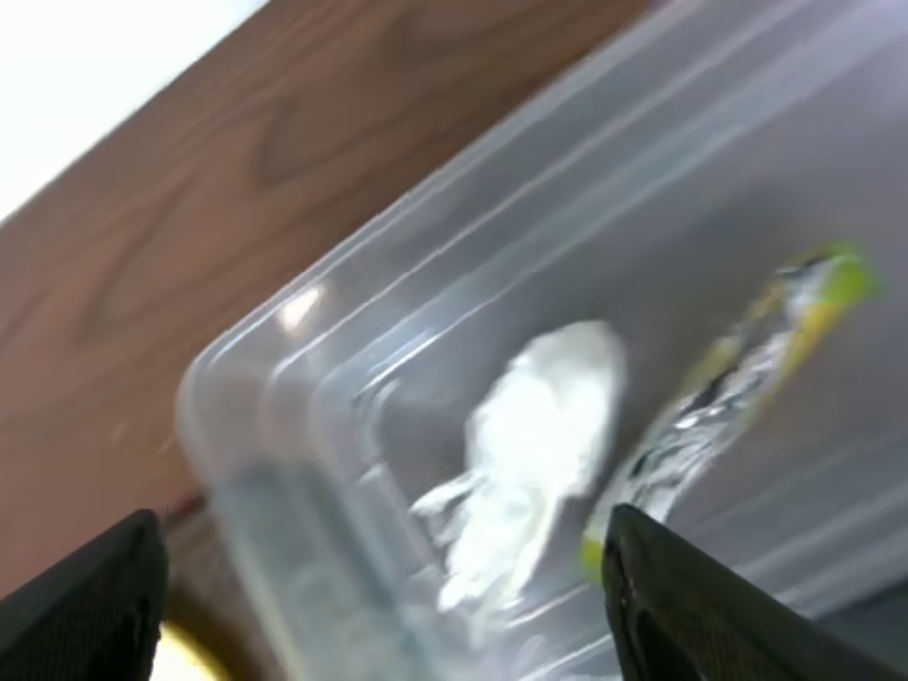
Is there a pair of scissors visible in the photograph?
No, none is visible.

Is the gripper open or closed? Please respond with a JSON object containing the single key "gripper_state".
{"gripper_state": "open"}

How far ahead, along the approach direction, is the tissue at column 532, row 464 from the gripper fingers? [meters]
~0.10m.

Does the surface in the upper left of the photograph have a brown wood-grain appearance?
Yes, the surface there is brown with a visible wood-grain pattern.

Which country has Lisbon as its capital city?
Portugal

